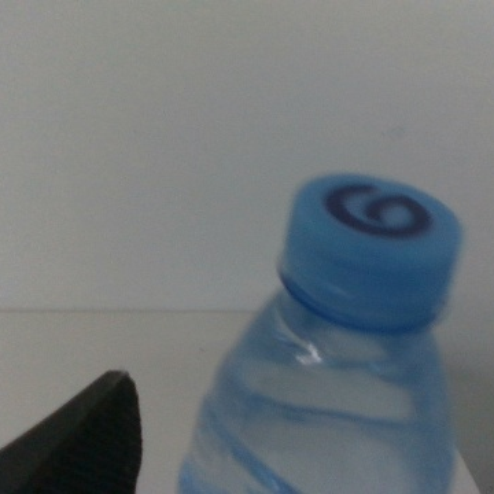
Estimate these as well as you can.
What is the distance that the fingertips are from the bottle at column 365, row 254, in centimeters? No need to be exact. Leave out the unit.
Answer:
23
